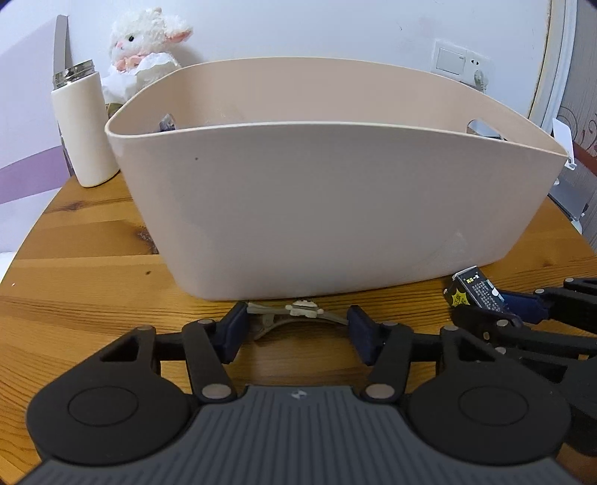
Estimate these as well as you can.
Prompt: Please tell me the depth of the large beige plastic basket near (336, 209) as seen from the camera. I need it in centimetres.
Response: around 11.0 centimetres

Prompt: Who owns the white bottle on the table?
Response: The photo can't show who owns the bottle, so I can't tell.

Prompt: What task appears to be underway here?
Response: Two grippers seem to be handling small items beside a basket, probably to put them in it.

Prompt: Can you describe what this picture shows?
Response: A black gripper holds a small beige clip-like item in front of a large beige plastic basket on a wooden table, with a second gripper holding a small dark box at the right and a white bottle and a fluffy white plush toy behind.

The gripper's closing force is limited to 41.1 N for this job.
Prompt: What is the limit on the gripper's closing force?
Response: The closing force is limited to 41.1 N.

